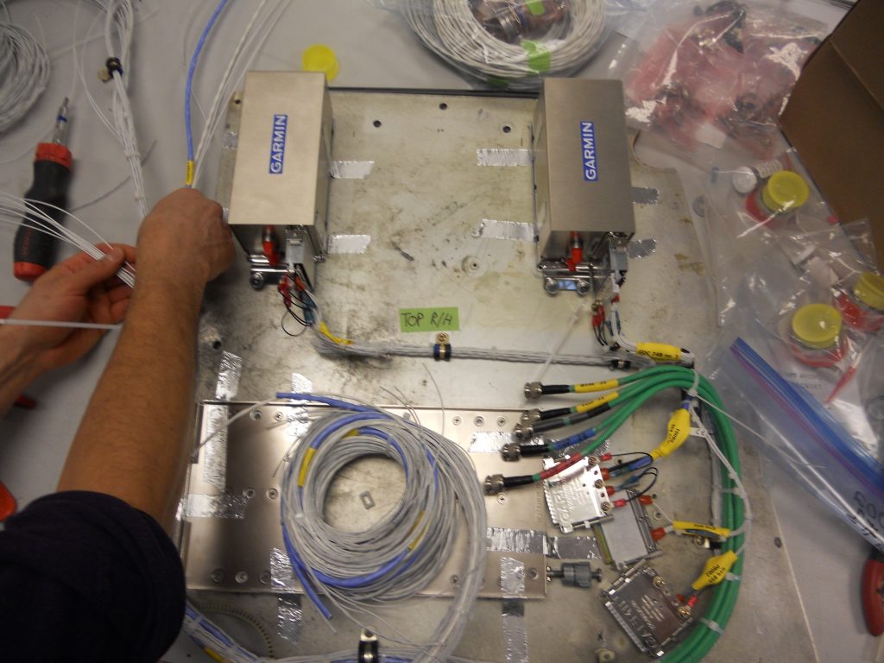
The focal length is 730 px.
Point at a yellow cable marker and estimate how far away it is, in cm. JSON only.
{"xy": [700, 529], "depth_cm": 67.6}
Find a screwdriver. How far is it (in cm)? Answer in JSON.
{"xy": [45, 201], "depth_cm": 78.4}
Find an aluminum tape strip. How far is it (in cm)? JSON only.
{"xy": [220, 421], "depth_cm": 71.0}
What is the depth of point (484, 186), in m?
0.81
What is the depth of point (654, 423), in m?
0.73
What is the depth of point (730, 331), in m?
0.75
